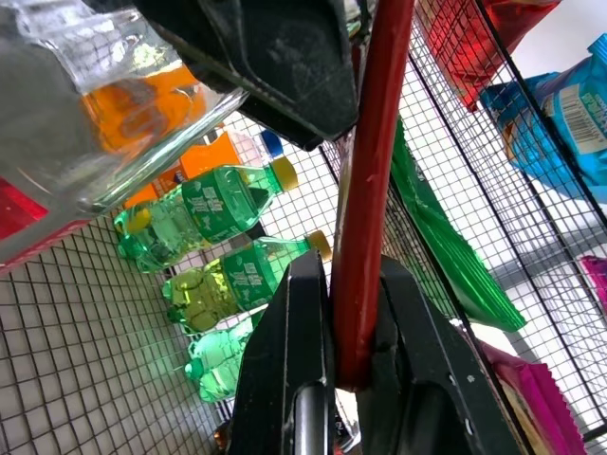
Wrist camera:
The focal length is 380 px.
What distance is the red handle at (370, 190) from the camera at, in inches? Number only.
2.6
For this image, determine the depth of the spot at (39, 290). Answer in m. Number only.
0.199
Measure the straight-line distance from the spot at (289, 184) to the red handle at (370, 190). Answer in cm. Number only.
26.4
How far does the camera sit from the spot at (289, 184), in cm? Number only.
32.7
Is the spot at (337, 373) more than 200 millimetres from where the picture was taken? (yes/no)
no
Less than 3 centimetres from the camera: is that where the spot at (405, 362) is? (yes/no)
no
